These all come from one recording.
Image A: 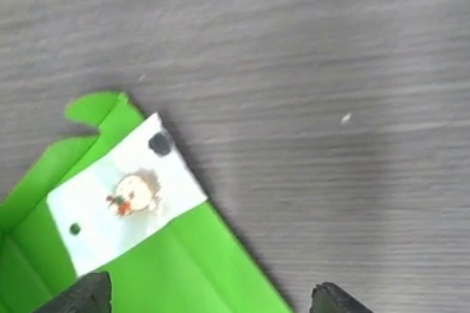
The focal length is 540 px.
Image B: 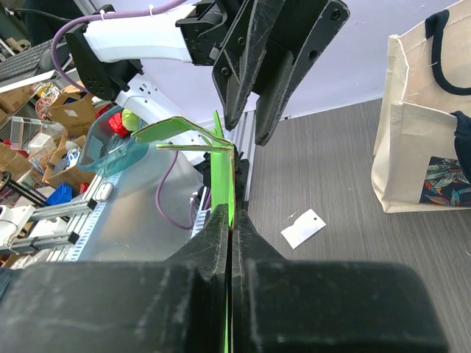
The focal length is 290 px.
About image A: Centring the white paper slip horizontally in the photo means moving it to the right.
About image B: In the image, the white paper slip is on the right.
